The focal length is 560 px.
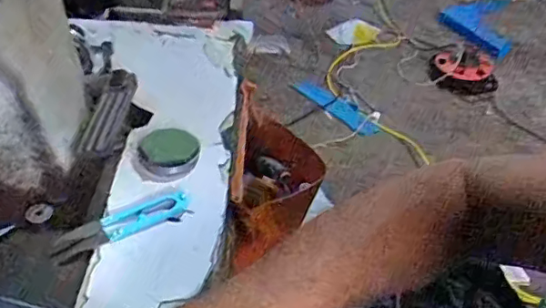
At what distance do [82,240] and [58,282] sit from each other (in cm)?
3.5

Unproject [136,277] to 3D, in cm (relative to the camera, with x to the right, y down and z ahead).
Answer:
(-9.8, 8.9, 40.3)

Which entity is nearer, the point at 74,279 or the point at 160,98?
the point at 74,279

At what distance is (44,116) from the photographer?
0.42m

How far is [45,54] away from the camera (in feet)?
1.36

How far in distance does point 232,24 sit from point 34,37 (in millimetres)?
1861

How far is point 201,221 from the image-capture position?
452 millimetres

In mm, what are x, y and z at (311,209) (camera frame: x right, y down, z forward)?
(43, 61, 621)

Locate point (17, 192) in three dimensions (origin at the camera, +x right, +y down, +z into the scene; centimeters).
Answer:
(-20.0, 3.0, 43.9)

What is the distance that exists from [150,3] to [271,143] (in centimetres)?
171.3

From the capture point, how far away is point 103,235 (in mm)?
431

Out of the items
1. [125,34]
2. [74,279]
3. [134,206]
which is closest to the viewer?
[74,279]

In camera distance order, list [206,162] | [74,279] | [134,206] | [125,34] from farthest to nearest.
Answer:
[125,34] → [206,162] → [134,206] → [74,279]

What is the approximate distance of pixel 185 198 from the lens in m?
0.47

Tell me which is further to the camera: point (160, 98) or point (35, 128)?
point (160, 98)

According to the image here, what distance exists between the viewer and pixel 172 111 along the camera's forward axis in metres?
0.73

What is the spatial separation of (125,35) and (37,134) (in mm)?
297

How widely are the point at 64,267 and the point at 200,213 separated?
11.1cm

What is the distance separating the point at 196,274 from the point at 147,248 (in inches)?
1.74

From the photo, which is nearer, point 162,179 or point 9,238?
point 9,238

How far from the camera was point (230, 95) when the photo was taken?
0.65m

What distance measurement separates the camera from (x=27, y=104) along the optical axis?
396mm

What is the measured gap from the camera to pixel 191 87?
2.264 feet
